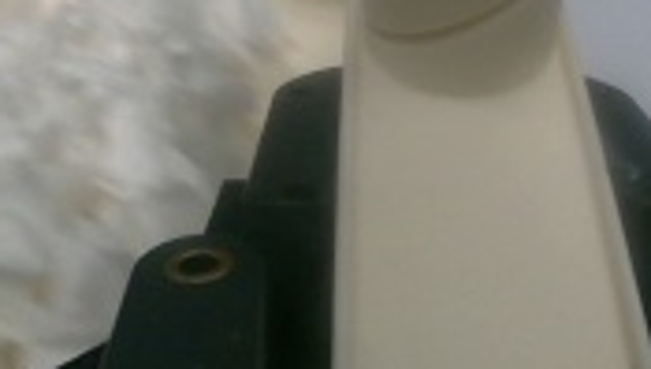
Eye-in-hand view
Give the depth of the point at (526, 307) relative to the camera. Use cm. 7 cm.
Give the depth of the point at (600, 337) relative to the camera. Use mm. 72 mm.
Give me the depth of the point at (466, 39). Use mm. 94 mm.
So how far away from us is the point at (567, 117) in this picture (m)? 0.09 m.
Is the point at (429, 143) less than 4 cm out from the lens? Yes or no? No.
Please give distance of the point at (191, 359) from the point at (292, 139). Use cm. 4 cm.
